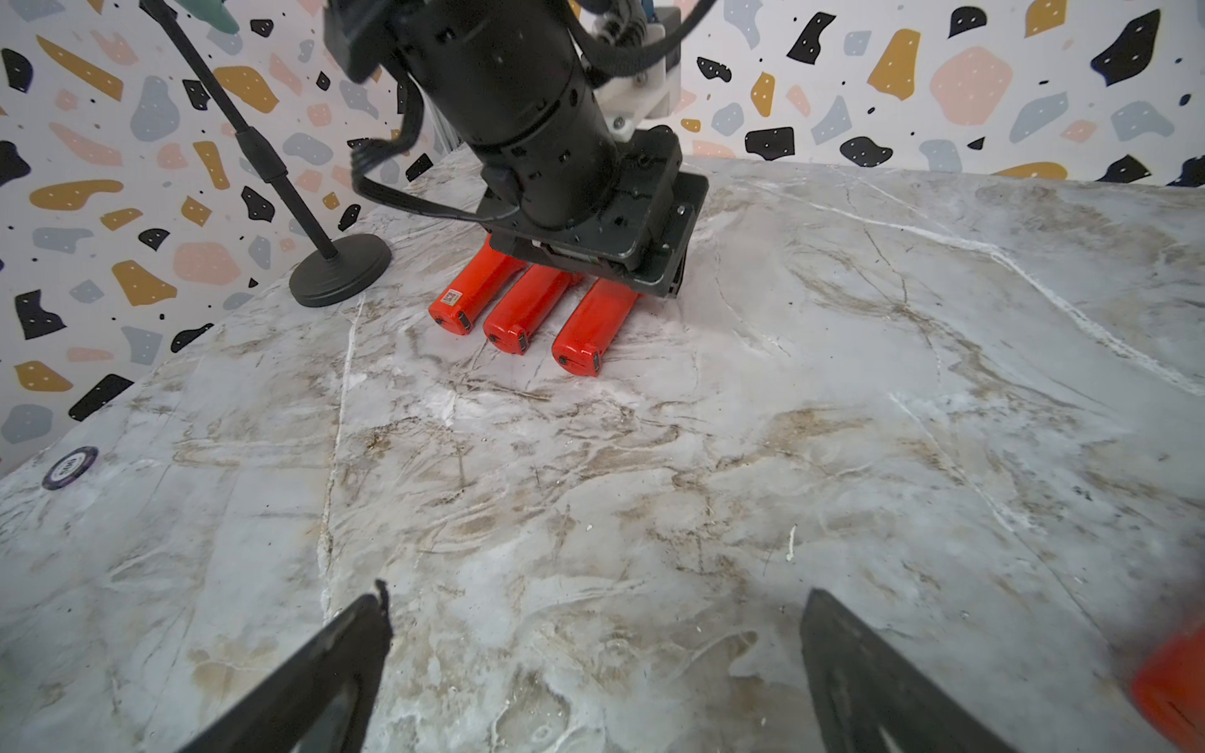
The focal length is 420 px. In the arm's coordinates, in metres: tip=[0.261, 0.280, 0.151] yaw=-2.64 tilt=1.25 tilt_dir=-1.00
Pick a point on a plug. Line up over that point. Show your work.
Plug: at (589, 361)
Where the gripper would land: (652, 718)
Error right in the picture ≈ -0.027 m
Error up in the picture ≈ 0.190 m
Picture right, in the arm's axes = (cos(yaw), sin(yaw)) = (cos(-2.64), sin(-2.64)) = (-0.877, -0.481)
Picture up, in the arm's axes = (-sin(yaw), cos(yaw)) = (0.481, -0.877)
Move = error right × picture right + error up × picture up = -0.027 × (-0.877, -0.481) + 0.190 × (0.481, -0.877) = (0.115, -0.154) m
New position = tip + move = (0.261, 0.280) + (0.115, -0.154) = (0.376, 0.126) m
Distance to move = √(0.115² + (-0.154)²) = 0.192 m
Lined up to begin with (within 0.02 m)? 0.192 ≥ 0.02, so no
